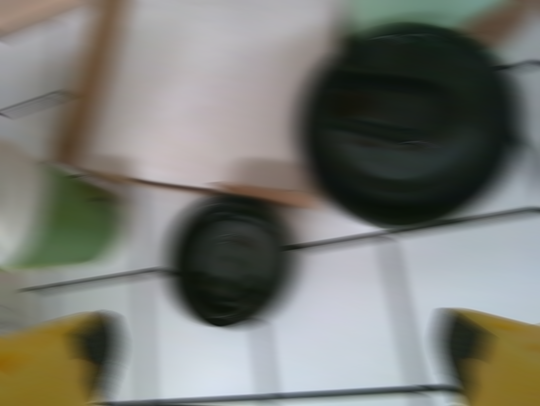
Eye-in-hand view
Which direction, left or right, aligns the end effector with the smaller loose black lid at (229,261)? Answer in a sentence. In the photo, the smaller loose black lid at (229,261) is found to the left of the gripper.
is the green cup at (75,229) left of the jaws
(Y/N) Y
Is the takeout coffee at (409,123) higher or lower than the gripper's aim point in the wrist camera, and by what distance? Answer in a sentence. Seen from the wrist camera, the takeout coffee at (409,123) sits off the gripper axis vertically, at 4.5 cm up.
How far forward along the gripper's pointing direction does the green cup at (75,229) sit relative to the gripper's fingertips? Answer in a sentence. For the fingertips to be even with the green cup at (75,229), the arm must advance 13.3 cm.
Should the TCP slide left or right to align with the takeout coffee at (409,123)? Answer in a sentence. The takeout coffee at (409,123) is positioned to the gripper's right.
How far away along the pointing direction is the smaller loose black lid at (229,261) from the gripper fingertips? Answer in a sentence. Counting only the direction the gripper points, the smaller loose black lid at (229,261) is ahead of the jaw tips by 13.2 cm.
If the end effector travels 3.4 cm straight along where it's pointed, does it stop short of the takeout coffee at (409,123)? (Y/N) Y
